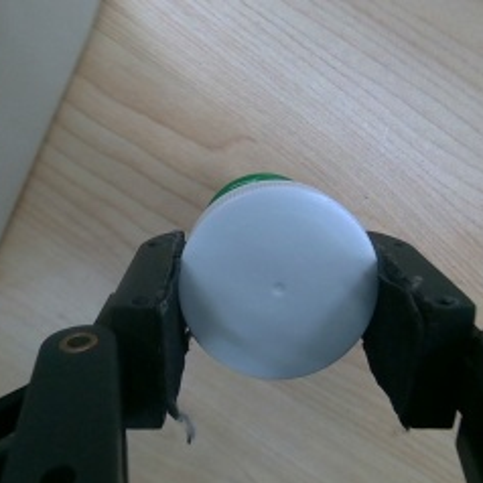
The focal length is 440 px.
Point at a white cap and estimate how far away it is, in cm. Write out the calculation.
Location: (277, 291)
Edges: (179, 280), (376, 280)
Size in pixels = 376 - 179 = 197 px
Actual size: about 3.9 cm
Distance = focal length * actual size / size in pixels = 440 * 3.9 / 197 = 8.7 cm
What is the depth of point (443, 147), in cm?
17.7
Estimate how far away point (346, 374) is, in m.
0.20
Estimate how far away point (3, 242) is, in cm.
18.9
